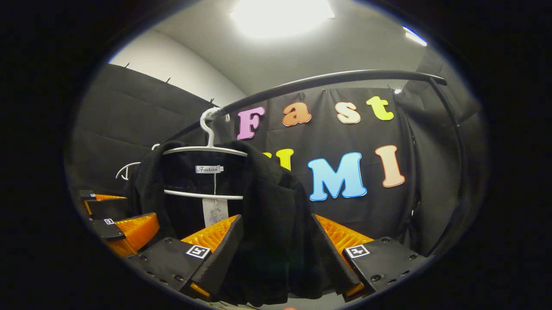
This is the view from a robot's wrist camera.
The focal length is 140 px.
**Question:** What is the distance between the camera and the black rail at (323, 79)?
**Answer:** 6.0 inches.

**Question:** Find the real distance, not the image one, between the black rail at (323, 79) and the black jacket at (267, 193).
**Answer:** 8.3 inches.

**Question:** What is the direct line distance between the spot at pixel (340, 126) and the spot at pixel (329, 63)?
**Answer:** 70.3 inches.

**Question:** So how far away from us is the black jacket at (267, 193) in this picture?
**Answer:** 8.4 inches.

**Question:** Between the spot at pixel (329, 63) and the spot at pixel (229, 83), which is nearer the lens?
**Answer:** The spot at pixel (329, 63).

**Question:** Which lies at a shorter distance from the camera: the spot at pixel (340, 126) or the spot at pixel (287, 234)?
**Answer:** The spot at pixel (287, 234).

